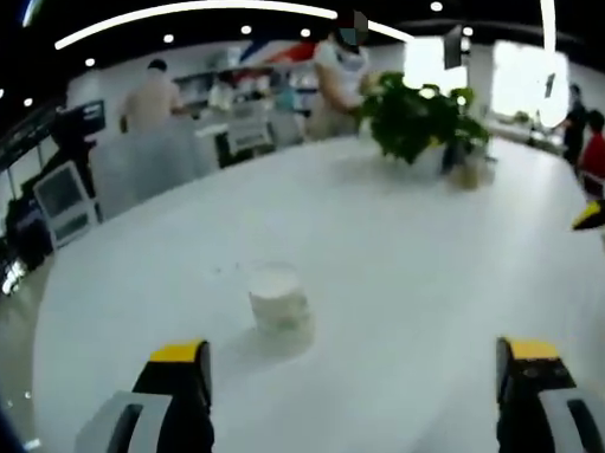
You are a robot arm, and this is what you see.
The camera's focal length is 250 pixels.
Operator: In three-dimensional space, how far apart are the spot at (x=145, y=198) and the white table at (x=416, y=264)? Answer in a sentence.
Robot: The straight-line distance between the spot at (x=145, y=198) and the white table at (x=416, y=264) is 89 cm.
Operator: the potted green plant at (x=416, y=122) or the spot at (x=430, y=73) nearer to camera
Answer in a sentence.
Robot: Between the potted green plant at (x=416, y=122) and the spot at (x=430, y=73), the one more in the foreground is the potted green plant at (x=416, y=122).
Operator: What distance separates the small white paper cup at (x=280, y=299) from the camera? Answer in a sentence.
Robot: The distance between the camera and the small white paper cup at (x=280, y=299) comes out to 21 cm.
Operator: What is the true 3D distance from the potted green plant at (x=416, y=122) to the small white paper cup at (x=280, y=299)? Answer in a sentence.
Robot: Measured point to point, the potted green plant at (x=416, y=122) and the small white paper cup at (x=280, y=299) are 54 cm apart.
Operator: quick q: the white table at (x=416, y=264) under 50 cm from the cam?
Robot: yes
Operator: Between the spot at (x=145, y=198) and the spot at (x=422, y=45), which is at greater depth? Answer in a sentence.
Robot: When the spot at (x=145, y=198) and the spot at (x=422, y=45) are compared by camera distance, the farther is the spot at (x=422, y=45).
Operator: Could you estimate how far the spot at (x=365, y=434) is from the camera? Answer in a sentence.
Robot: The camera sees the spot at (x=365, y=434) at a depth of 16 cm.
Operator: Which of the spot at (x=181, y=47) and the spot at (x=407, y=299) is at the greater distance from the camera? Answer in a sentence.
Robot: Of the spot at (x=181, y=47) and the spot at (x=407, y=299), the one with the larger depth is the spot at (x=181, y=47).
